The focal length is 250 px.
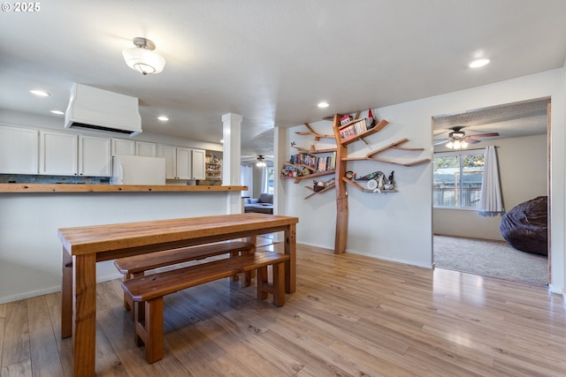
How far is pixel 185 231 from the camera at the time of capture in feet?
5.35

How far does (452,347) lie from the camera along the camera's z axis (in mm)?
1635

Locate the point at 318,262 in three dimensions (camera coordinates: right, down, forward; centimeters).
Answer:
(50, 103, 350)

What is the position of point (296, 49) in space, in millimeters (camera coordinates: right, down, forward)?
(118, -1205, 2168)

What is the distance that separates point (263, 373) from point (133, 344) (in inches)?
36.3

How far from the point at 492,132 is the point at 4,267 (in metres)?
7.24

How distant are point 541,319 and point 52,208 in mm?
4409

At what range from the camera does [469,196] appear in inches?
226

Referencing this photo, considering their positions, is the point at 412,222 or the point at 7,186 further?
the point at 412,222

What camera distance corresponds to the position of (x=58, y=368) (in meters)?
1.43

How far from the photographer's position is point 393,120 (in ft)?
11.9

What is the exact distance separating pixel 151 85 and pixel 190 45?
1.12m

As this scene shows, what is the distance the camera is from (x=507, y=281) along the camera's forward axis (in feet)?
9.45

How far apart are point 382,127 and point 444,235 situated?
12.4 ft

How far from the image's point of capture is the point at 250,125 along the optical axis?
4.82 m

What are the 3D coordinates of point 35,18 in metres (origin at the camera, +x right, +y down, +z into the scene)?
(-1.75, -1.20, 1.78)

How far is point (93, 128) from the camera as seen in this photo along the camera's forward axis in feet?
10.4

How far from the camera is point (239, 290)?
2.58 m

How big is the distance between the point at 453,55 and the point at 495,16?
51 centimetres

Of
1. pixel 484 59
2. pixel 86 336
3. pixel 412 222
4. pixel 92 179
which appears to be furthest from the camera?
pixel 92 179

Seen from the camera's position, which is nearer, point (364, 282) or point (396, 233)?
point (364, 282)

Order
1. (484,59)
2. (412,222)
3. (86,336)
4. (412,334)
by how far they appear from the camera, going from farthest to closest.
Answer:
(412,222) → (484,59) → (412,334) → (86,336)
